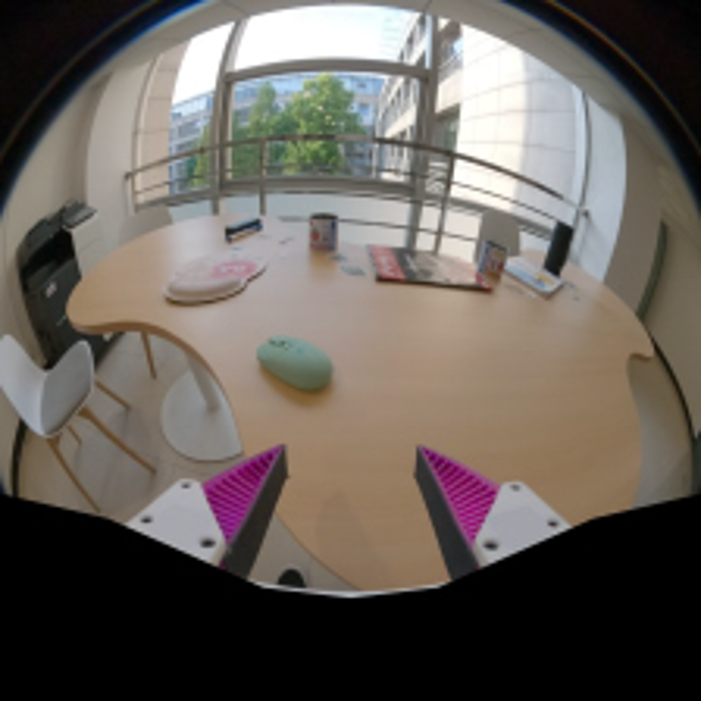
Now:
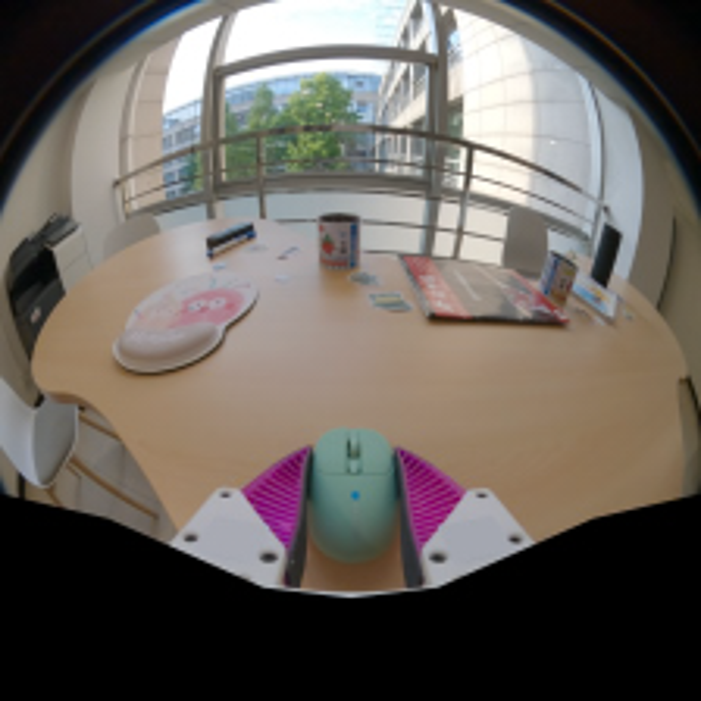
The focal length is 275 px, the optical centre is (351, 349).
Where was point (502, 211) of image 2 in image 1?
[478, 214]
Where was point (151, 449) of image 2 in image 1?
[199, 336]
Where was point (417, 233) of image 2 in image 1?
[400, 232]
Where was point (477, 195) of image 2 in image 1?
[457, 200]
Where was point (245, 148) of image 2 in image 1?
[250, 150]
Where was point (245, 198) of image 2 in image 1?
[248, 196]
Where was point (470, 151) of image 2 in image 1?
[452, 160]
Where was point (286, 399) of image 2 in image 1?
[284, 312]
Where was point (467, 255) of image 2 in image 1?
[445, 252]
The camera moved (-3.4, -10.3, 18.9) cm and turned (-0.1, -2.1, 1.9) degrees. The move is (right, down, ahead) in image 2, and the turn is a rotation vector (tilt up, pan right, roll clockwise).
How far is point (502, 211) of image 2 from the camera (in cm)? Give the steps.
In image 1: (478, 214)
Lens distortion: too large to triangulate
Estimated depth ≈ 149.4 cm
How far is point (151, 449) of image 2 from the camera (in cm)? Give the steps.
In image 1: (199, 336)
Lens distortion: too large to triangulate
Estimated depth ≈ 18.5 cm
